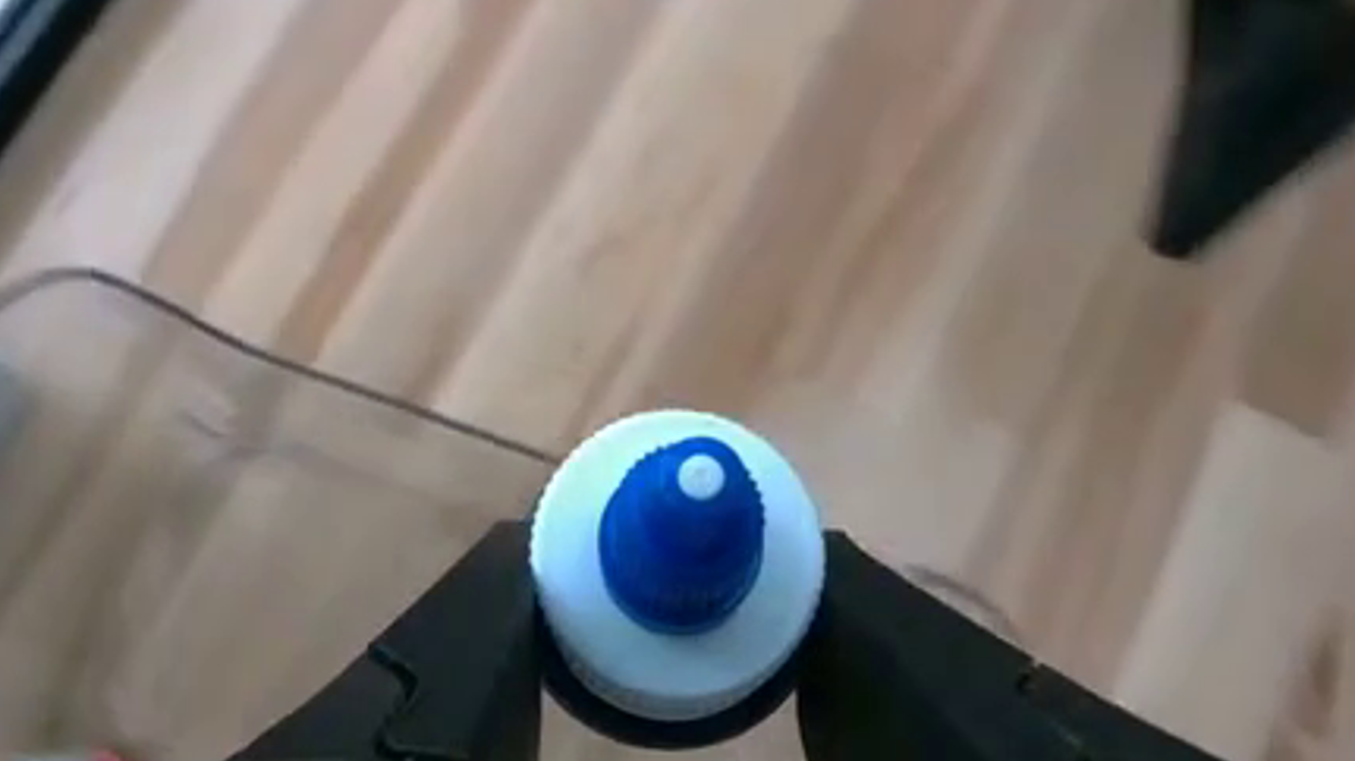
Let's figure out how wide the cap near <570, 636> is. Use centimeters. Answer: Roughly 2.6 cm.
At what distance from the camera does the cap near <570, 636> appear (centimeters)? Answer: Roughly 8.8 cm.
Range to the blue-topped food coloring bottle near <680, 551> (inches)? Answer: Roughly 3.1 in.
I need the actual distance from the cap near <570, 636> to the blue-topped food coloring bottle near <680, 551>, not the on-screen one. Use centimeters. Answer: Roughly 1.5 cm.
